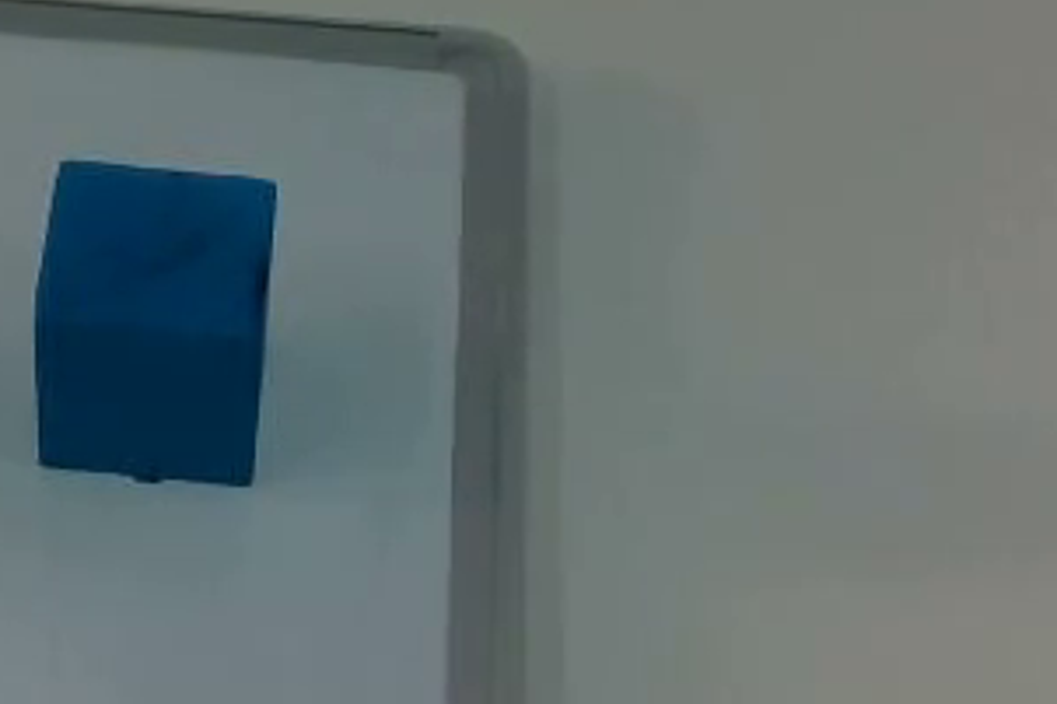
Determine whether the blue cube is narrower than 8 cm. Yes
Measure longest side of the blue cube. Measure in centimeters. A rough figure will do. ~7 cm
